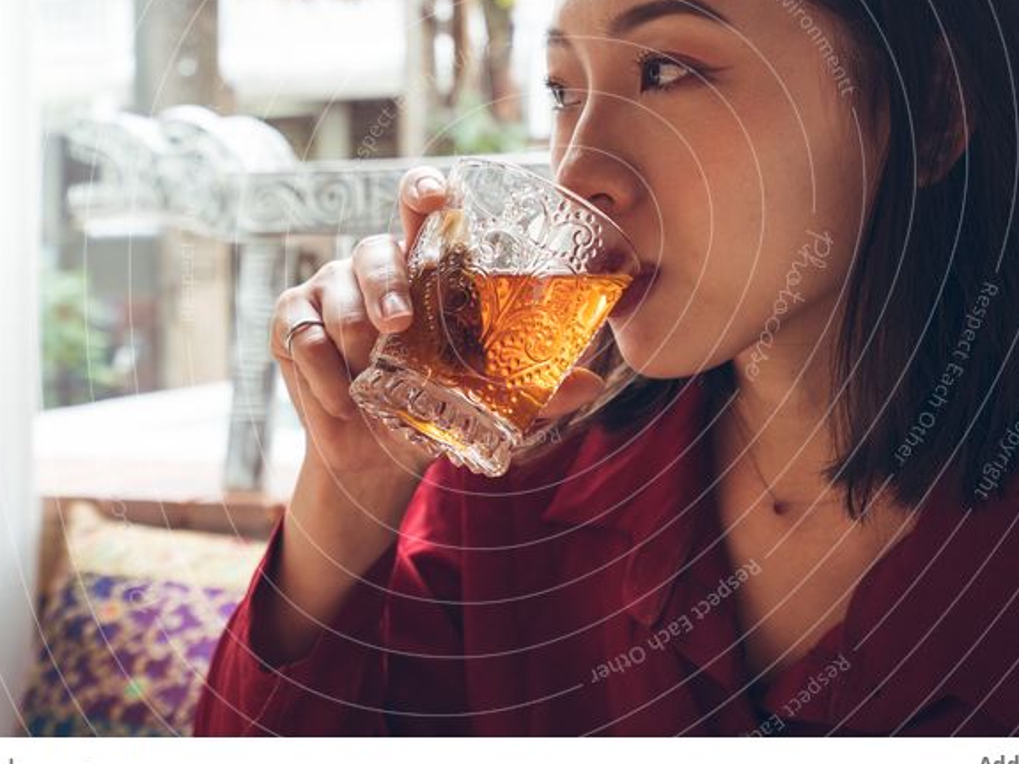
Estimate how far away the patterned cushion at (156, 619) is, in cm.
79.4
